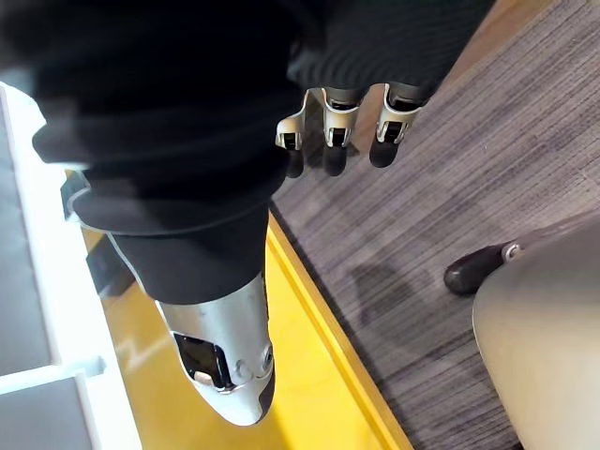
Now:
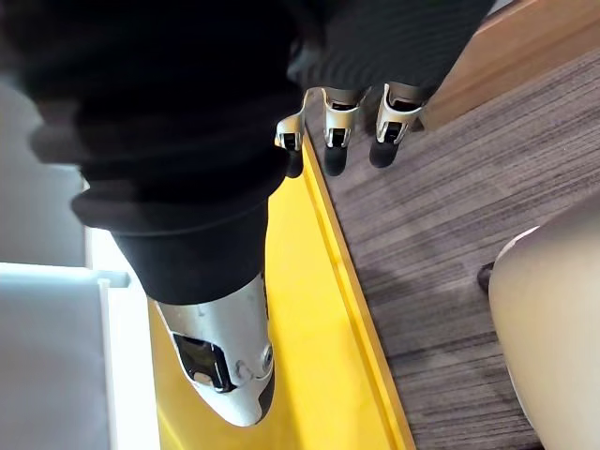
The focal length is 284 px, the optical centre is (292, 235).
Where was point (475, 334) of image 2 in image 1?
[456, 336]
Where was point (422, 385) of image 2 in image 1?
[422, 399]
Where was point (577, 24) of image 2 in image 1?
hidden
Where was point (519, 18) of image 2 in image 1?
hidden
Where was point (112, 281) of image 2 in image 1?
[87, 370]
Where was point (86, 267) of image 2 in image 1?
[54, 364]
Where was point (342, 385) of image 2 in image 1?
[343, 432]
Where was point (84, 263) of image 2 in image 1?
[51, 361]
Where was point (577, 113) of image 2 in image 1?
[488, 113]
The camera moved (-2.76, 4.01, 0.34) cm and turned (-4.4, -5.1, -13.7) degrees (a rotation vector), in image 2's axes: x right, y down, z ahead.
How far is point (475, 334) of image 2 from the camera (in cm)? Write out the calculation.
Match in image 1: (456, 336)
Lens distortion: small
Without the rotation = (456, 336) rotated by (4.4, 5.1, 13.7) degrees = (458, 356)
Disparity in y = 356 − 334 = 22 px
Pixels from centre = 356 − 235 = 121 px
Depth = (focal length × move down − pixels from centre × move ahead) / disparity = (284 × 4.01 − 121 × 0.34) / 22 = (1138.84 − 41.14) / 22 = 1097.7 / 22 = 49.9 cm
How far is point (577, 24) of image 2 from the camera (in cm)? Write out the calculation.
Match in image 1: hidden, so can't triangulate
Depth by eye ≈ 43.6 cm
